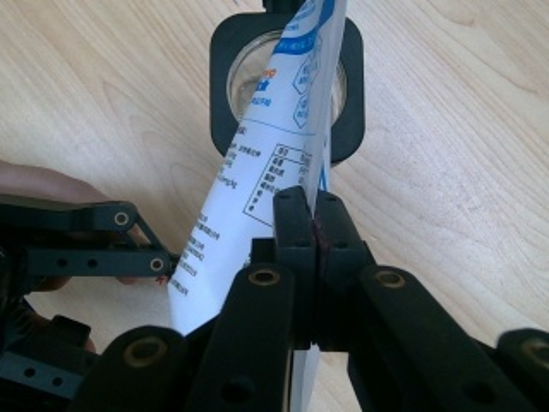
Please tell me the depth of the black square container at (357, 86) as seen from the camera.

176mm.

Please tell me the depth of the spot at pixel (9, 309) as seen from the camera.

137mm.

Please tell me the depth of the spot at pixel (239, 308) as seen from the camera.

64mm.

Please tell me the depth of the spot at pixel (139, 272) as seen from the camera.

144mm.

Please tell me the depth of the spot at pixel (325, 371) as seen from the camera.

253mm.

